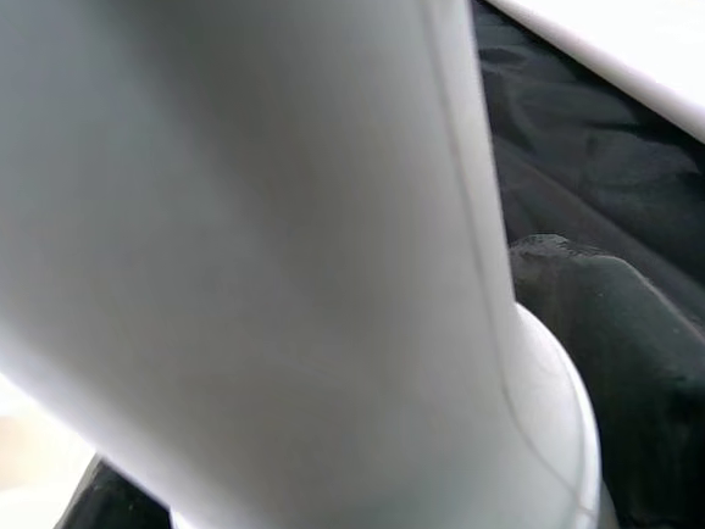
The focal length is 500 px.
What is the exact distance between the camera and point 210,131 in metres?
0.042

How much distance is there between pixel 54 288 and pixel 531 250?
0.068 metres

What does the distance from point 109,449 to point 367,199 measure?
0.143ft

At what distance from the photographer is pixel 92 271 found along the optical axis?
4.5 cm

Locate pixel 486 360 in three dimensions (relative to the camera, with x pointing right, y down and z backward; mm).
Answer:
(16, 12, -61)

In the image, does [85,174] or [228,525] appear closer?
[85,174]

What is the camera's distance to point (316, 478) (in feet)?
0.203

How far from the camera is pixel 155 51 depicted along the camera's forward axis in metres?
0.039

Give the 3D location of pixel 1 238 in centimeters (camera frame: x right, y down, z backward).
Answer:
(-3.0, -0.2, -4.1)

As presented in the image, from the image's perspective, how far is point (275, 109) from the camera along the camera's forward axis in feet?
0.139

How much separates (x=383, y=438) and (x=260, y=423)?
0.015 m

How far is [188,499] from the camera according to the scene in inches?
2.50

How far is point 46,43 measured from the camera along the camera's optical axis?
37 millimetres

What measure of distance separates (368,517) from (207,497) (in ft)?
0.068

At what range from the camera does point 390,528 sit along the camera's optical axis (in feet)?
0.216

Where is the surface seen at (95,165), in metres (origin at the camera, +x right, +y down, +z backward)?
(-0.022, -0.009, -0.042)

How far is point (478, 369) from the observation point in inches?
2.38

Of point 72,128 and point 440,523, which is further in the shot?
point 440,523

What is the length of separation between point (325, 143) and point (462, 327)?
0.089 ft

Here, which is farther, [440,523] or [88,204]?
[440,523]

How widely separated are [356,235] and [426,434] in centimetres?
2.7
